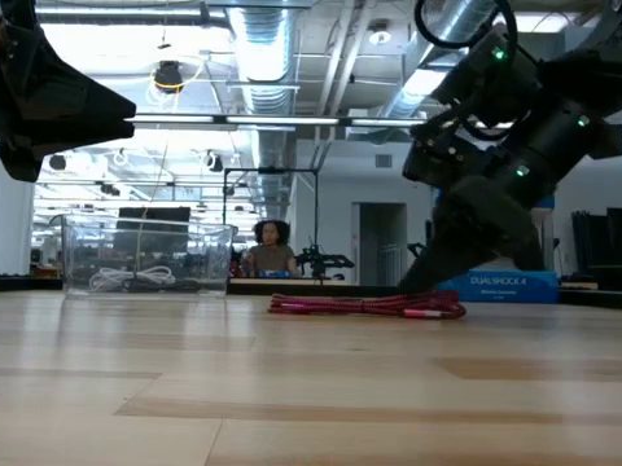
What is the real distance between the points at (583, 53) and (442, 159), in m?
0.131
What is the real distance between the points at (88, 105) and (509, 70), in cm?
31.9
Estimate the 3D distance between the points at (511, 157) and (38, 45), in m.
0.357
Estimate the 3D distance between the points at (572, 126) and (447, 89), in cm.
9.8
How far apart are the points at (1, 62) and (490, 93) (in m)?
0.351
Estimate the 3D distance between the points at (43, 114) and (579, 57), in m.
0.396
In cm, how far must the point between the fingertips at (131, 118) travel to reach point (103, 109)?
3.0
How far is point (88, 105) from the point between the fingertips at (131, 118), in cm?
3.8
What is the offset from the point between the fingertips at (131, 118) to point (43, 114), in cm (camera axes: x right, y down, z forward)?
-4.4, 1.0, -4.5
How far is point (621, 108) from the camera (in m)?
0.344
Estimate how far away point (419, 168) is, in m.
0.361
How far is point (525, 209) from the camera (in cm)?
27.4
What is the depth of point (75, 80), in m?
0.297
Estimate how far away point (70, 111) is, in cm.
29.0
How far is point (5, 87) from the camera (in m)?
0.297
